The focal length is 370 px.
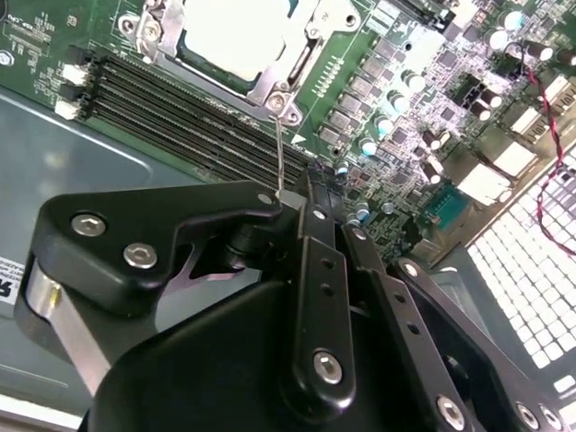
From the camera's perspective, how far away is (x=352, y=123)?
0.202 m

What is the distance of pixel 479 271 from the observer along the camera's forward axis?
0.189 metres

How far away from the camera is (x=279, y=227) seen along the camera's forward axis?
0.365ft

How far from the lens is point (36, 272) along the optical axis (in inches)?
2.85

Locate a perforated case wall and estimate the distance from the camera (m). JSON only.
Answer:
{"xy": [525, 270], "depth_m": 0.166}

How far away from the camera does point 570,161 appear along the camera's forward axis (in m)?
0.168

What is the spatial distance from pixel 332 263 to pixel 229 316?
31mm

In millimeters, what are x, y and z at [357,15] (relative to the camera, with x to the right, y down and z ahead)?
(33, -96, 173)

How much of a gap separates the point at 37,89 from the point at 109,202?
166mm

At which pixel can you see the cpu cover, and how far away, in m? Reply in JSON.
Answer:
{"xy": [272, 83], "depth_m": 0.187}

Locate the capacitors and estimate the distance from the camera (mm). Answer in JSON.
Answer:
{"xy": [415, 81], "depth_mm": 183}

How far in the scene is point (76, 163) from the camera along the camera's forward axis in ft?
0.662

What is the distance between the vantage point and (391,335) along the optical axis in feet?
0.262

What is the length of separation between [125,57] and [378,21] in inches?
5.06

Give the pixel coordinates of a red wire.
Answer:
(546, 105)

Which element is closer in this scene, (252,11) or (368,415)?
(368,415)

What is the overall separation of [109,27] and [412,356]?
197mm

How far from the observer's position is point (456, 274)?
0.200 metres

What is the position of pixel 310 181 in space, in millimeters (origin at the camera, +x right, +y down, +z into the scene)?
(9, -14, 146)

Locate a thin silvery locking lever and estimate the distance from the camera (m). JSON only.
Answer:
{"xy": [279, 149], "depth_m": 0.207}

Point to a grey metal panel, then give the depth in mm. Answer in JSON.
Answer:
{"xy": [77, 169], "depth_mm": 203}

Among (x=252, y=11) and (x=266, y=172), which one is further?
(x=266, y=172)
